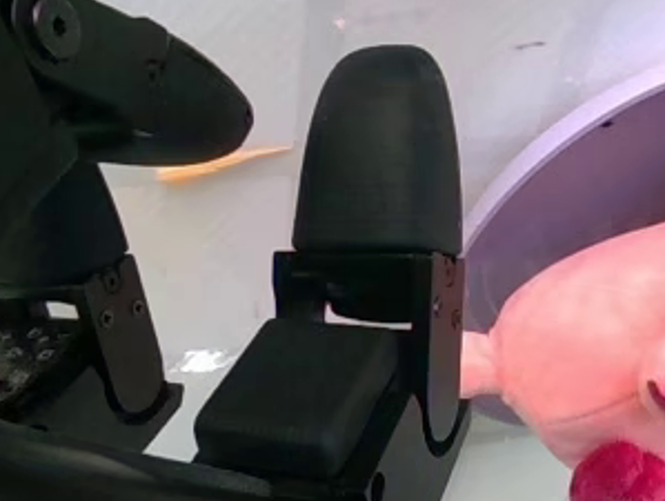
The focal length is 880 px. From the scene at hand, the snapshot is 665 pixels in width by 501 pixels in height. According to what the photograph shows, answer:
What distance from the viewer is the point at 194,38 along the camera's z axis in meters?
0.251

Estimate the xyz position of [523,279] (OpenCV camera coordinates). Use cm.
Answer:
(7.3, 1.1, 33.5)

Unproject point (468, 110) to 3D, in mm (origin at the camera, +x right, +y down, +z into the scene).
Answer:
(45, -46, 292)

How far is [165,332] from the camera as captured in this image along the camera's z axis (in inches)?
12.87

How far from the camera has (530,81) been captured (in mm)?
290

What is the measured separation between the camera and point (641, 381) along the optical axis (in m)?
0.254

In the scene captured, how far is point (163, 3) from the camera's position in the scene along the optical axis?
242 mm

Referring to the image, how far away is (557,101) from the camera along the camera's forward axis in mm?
298

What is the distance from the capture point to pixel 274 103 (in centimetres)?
27.2

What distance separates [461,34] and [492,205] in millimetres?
61

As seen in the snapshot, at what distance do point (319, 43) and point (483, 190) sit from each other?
90 mm

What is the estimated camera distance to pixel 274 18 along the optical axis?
25.3 centimetres

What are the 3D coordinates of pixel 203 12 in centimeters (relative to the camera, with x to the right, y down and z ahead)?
(-3.5, -6.5, 24.7)

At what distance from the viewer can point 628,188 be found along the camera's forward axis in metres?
0.323

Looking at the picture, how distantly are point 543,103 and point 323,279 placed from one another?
0.182 meters

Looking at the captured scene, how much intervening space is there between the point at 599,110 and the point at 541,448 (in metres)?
0.220

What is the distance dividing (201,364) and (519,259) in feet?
0.424

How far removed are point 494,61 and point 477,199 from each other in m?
0.056
